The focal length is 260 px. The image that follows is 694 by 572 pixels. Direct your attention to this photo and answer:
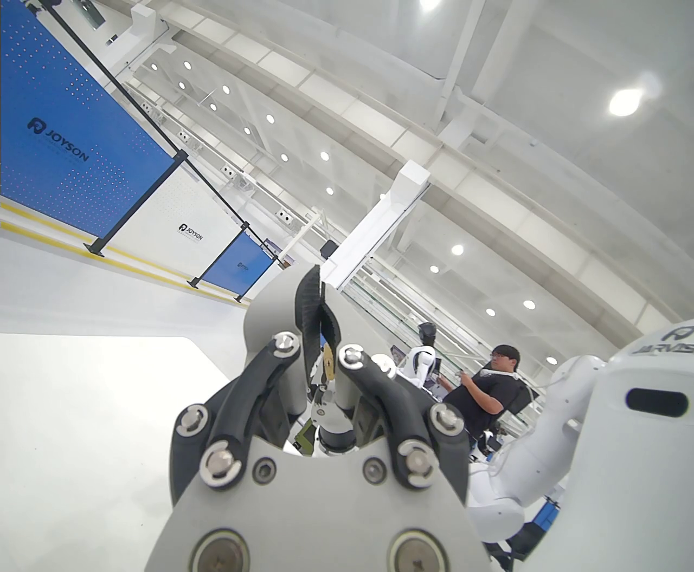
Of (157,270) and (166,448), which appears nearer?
(166,448)

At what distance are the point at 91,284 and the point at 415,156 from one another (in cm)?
756.1

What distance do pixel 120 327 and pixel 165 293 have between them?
1.03 metres

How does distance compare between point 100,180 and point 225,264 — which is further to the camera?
point 225,264

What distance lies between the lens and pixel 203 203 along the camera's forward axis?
2.77m

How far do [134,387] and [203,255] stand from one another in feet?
10.52

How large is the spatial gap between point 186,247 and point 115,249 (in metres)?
0.76

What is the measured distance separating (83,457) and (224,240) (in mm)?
3464

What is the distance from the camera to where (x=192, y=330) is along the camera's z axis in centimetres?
239.2

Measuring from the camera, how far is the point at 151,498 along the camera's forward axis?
315 mm

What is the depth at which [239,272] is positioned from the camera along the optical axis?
4273 millimetres

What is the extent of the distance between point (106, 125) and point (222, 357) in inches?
78.21

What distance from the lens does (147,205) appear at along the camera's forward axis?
7.446ft

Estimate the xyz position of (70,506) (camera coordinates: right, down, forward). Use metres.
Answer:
(-0.269, 0.227, 0.235)

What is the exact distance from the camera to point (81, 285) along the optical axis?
1.60 m

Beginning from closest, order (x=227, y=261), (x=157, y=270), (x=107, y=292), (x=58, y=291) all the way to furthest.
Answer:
1. (x=58, y=291)
2. (x=107, y=292)
3. (x=157, y=270)
4. (x=227, y=261)

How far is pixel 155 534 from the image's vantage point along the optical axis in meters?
0.28

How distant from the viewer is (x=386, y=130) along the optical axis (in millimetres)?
7147

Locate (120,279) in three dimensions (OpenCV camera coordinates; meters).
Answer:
(-1.709, -0.077, 2.061)

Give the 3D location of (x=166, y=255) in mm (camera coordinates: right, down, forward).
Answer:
(-1807, -370, 2842)

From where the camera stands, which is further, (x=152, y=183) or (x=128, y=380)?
(x=152, y=183)

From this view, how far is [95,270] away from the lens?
1878 millimetres

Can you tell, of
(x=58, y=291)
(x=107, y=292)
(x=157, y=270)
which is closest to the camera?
(x=58, y=291)
